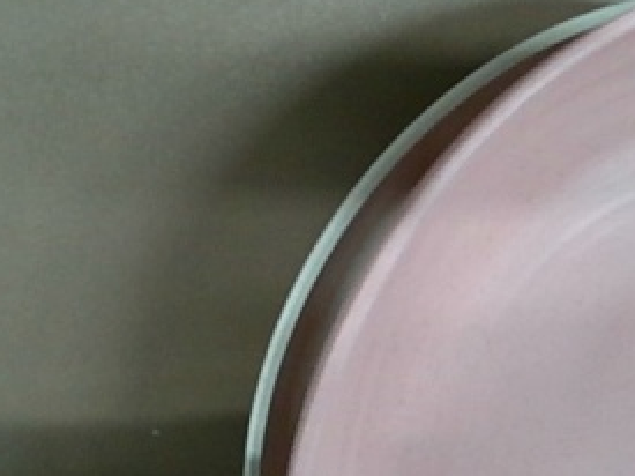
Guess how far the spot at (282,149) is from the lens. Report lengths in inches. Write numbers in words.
Seven inches.
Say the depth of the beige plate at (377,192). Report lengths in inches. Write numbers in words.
Seven inches.
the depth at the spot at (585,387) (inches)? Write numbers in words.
Seven inches.
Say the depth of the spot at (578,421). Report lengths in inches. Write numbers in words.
Seven inches.
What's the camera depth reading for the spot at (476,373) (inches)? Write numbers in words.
Seven inches.
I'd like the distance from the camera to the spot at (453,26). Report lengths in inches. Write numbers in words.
Seven inches.
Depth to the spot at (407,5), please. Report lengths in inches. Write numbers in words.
Seven inches.
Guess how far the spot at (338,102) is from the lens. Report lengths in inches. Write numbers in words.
Seven inches.
